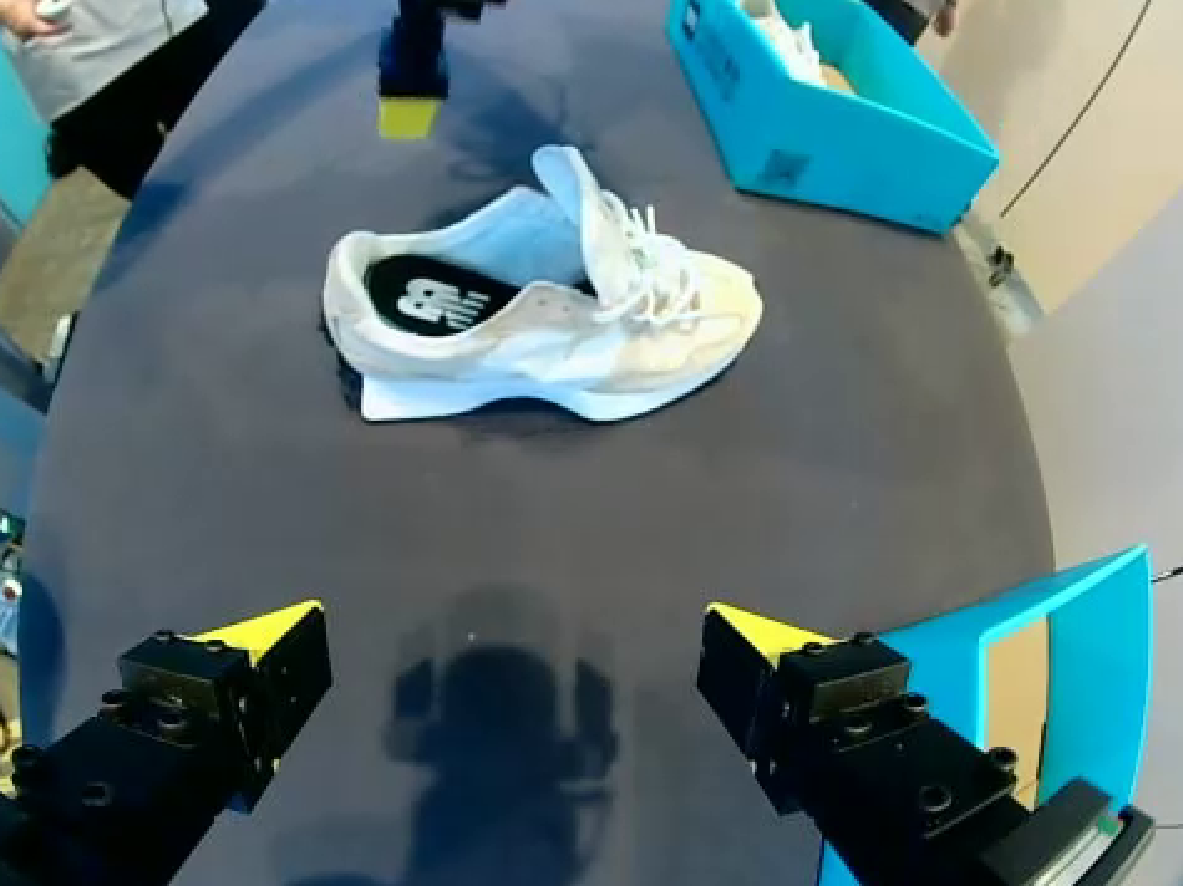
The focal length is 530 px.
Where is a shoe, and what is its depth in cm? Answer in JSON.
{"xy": [544, 322], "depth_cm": 26.6}
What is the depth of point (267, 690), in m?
0.07
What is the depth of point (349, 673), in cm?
28.5
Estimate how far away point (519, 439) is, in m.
0.34
